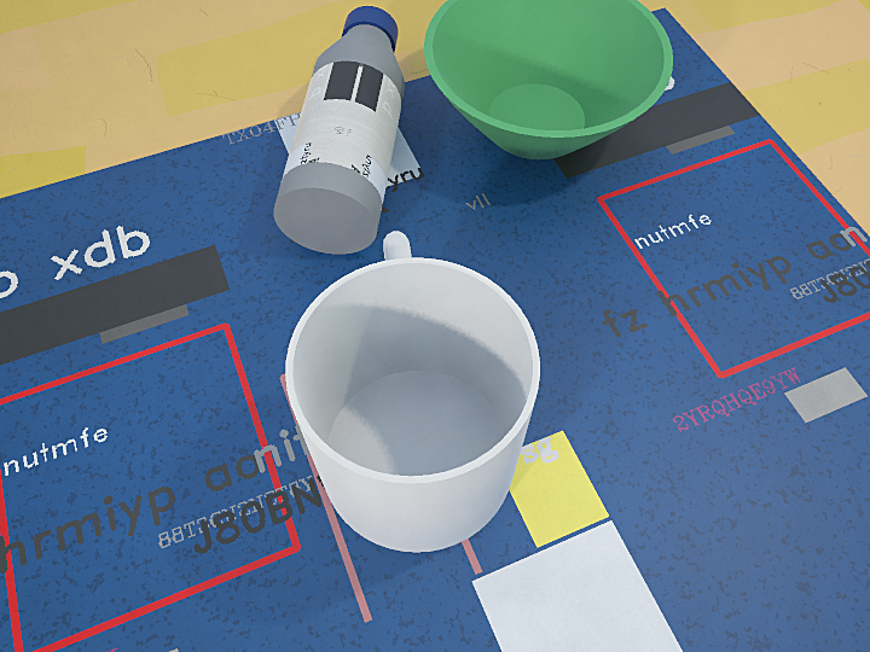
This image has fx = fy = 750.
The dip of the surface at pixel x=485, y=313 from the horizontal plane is 90°.
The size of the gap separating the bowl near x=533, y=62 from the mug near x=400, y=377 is 8 centimeters.
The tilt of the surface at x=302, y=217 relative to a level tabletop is 90°.
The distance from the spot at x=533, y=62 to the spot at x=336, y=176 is 16 centimeters.
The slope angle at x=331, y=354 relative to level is 90°.
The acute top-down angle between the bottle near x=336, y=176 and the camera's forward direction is 6°.
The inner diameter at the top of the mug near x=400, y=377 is 8 centimeters.
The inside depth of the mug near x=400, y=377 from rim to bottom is 8 centimeters.
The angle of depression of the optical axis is 59°.
